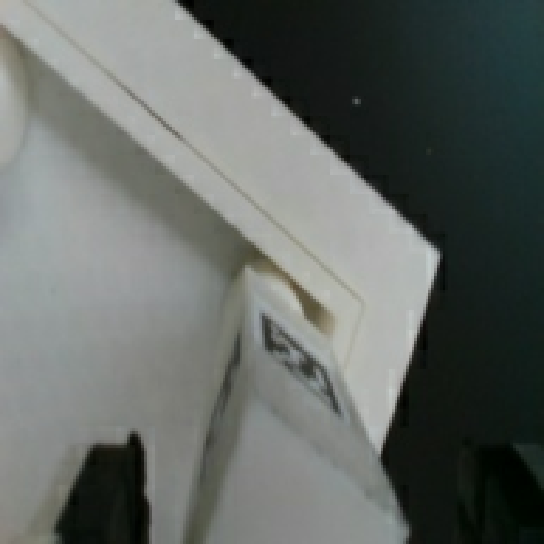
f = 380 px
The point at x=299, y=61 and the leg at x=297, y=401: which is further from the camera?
point at x=299, y=61
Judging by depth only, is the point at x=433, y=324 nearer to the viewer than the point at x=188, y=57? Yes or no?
No.
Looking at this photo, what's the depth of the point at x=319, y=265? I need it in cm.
13.0
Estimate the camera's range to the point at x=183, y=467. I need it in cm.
15.8
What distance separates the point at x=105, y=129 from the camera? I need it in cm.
14.4
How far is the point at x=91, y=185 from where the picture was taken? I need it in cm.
14.5
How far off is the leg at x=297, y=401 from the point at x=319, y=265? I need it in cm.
6.0
